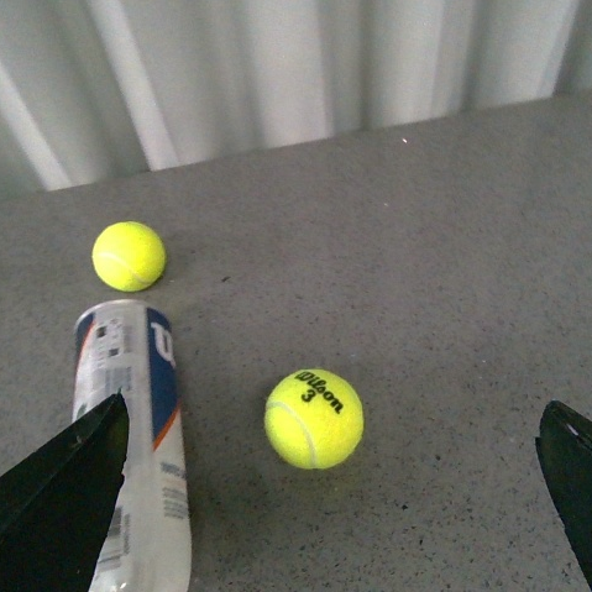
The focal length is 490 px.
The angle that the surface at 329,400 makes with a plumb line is 72°.
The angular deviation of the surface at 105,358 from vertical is 85°.
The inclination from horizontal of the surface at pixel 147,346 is 43°.
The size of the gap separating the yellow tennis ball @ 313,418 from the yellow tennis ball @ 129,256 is 193 millimeters.
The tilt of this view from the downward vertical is 43°.
